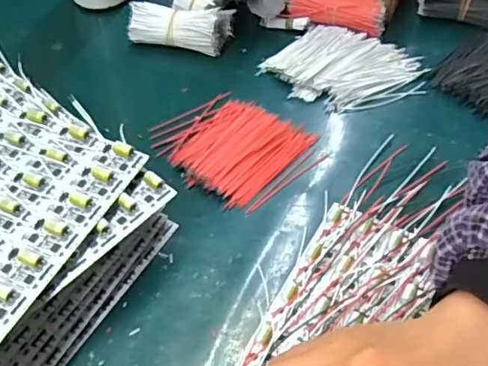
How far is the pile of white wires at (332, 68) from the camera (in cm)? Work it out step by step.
Edges: (279, 51), (411, 91)
Physical size ≈ 12.6 cm
Apparent size = √((411 - 279)² + (91 - 51)²) = 138 px
Focal length ≈ 520 px
Distance from the camera = focal length · physical size / apparent size = 520 · 12.6 / 138 = 47.5 cm
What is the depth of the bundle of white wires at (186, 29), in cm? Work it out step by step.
Edges: (128, 24), (232, 33)
Physical size ≈ 10.0 cm
Apparent size = √((232 - 128)² + (33 - 24)²) = 104 px
Distance from the camera = focal length · physical size / apparent size = 520 · 10.0 / 104 = 50.0 cm
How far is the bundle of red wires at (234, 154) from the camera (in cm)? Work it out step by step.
Edges: (158, 124), (285, 186)
Physical size ≈ 11.4 cm
Apparent size = √((285 - 158)² + (186 - 124)²) = 141 px
Distance from the camera = focal length · physical size / apparent size = 520 · 11.4 / 141 = 42.0 cm
